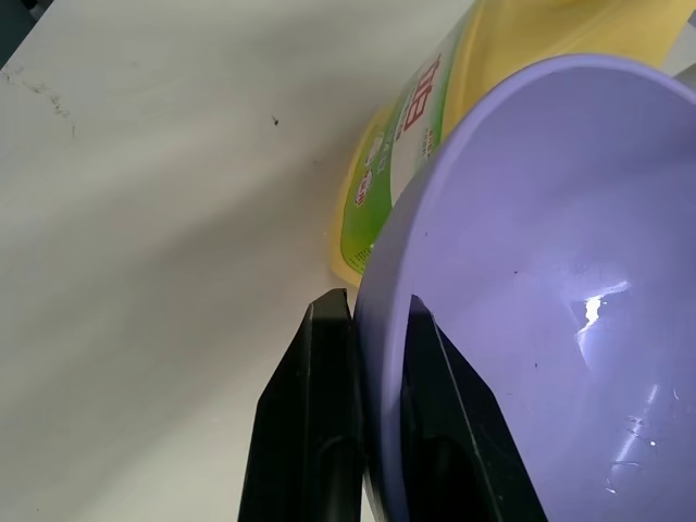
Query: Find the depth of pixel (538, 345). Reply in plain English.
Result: 13.9 centimeters, roughly.
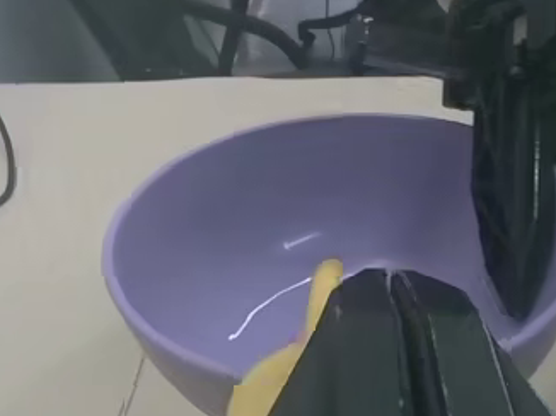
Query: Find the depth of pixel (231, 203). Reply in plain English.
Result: 25.2 centimeters, roughly.
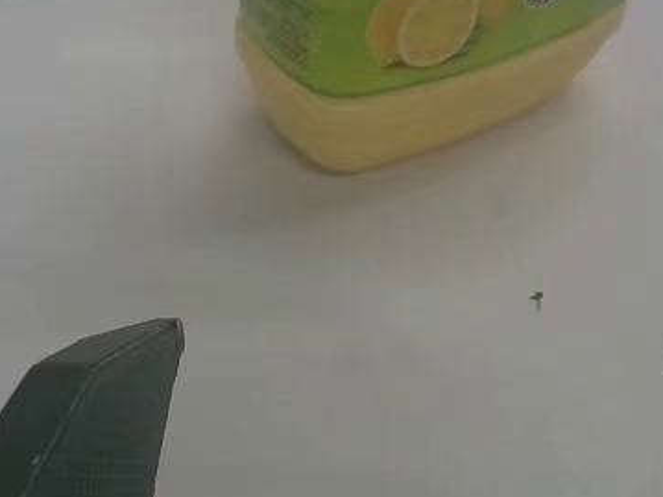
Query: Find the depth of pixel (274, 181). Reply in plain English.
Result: 24.2 centimeters, roughly.
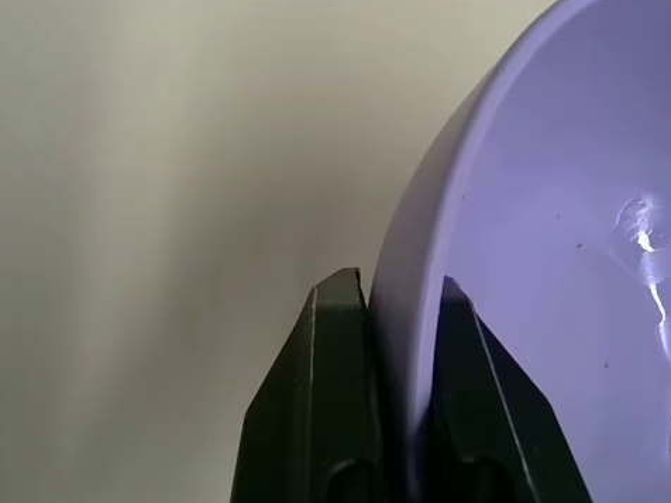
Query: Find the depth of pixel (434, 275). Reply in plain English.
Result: 6.6 centimeters, roughly.
